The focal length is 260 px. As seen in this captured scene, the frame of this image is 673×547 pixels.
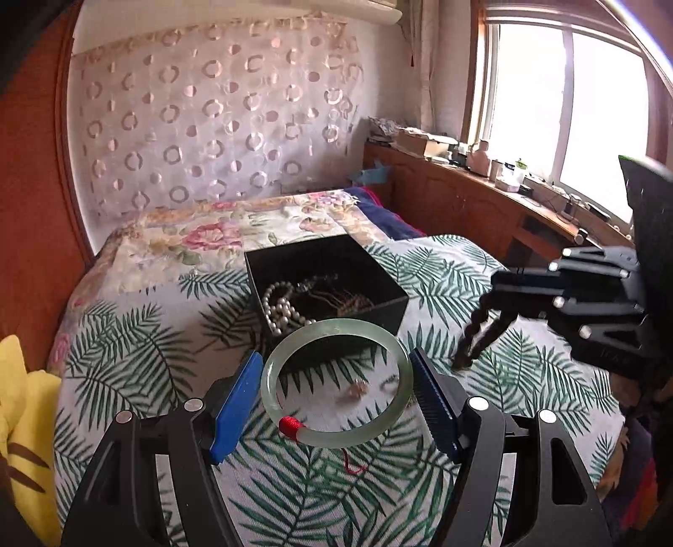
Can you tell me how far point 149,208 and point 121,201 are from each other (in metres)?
0.27

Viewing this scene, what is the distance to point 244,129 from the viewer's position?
61.36 inches

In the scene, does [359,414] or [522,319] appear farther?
[522,319]

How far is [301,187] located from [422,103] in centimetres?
124.2

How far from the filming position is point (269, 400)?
103 mm

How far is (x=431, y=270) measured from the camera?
1.195 feet

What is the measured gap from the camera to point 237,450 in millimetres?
157

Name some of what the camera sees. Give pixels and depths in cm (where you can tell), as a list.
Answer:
- small ring [355, 389]
- beads [475, 336]
- pale green jade bangle [343, 440]
- floral blanket [218, 234]: 98.6 cm
- wooden sideboard [463, 198]: 132.5 cm
- open black box [303, 246]: 29.0 cm

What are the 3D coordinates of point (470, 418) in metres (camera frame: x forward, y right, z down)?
(0.066, 0.043, 0.042)

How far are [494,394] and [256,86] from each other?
207.2 cm

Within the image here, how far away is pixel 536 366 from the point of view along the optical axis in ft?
0.75

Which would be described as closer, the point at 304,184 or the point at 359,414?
the point at 359,414

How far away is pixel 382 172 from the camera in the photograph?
5.819 ft

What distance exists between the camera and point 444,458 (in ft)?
0.52

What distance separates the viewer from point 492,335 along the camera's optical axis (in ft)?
0.62

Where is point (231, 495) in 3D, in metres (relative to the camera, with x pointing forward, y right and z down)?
(0.127, -0.074, 0.148)

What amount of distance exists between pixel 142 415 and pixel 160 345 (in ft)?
0.27

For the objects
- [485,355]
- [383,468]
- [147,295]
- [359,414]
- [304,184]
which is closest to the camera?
[383,468]
